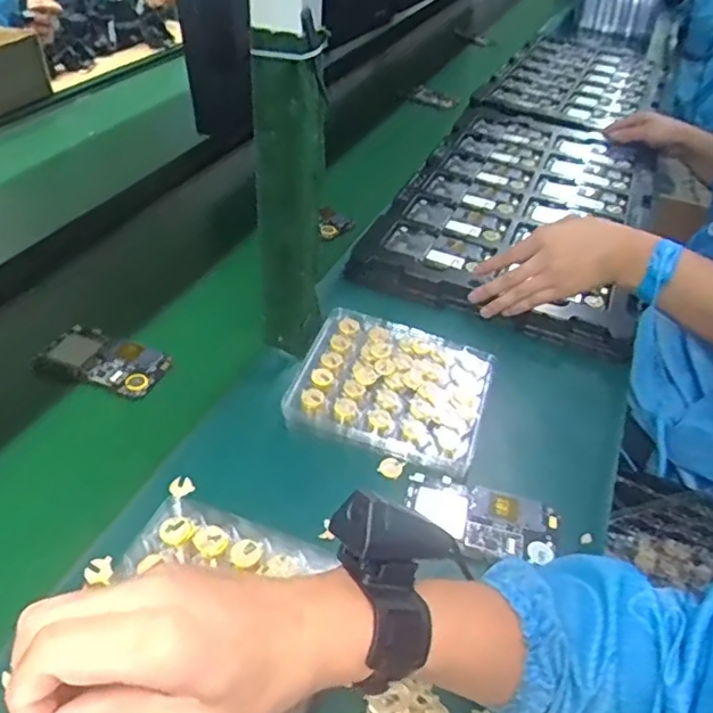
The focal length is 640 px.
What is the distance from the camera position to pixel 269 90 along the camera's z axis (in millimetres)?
476

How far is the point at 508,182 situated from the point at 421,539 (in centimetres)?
69.5

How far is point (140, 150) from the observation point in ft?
3.155

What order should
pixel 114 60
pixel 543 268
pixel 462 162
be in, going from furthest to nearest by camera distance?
pixel 114 60, pixel 462 162, pixel 543 268

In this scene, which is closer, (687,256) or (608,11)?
(687,256)

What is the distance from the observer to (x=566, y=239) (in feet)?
2.185

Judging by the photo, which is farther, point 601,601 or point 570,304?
point 570,304

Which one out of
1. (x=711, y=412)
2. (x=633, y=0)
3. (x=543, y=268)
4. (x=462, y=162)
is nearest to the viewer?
(x=543, y=268)

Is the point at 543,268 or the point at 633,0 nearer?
the point at 543,268

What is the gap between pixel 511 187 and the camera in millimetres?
921

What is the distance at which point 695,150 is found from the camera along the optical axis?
3.503ft

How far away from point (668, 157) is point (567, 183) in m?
0.222

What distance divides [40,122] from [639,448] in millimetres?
1060

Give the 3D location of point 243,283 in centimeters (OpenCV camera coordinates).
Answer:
(-12.7, -8.2, 71.7)

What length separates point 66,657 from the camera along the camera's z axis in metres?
0.256

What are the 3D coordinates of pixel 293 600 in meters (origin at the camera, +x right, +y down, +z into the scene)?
(-0.032, 0.122, 0.319)

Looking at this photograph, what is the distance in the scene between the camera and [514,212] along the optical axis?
2.847 feet

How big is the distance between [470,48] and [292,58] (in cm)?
135.2

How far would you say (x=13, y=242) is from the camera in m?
1.024

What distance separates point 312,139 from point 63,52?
2.922 feet

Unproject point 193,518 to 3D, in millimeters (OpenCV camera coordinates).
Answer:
(-115, 114, 450)

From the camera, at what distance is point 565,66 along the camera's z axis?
1.445 metres

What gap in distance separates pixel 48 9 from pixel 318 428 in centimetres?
121.3
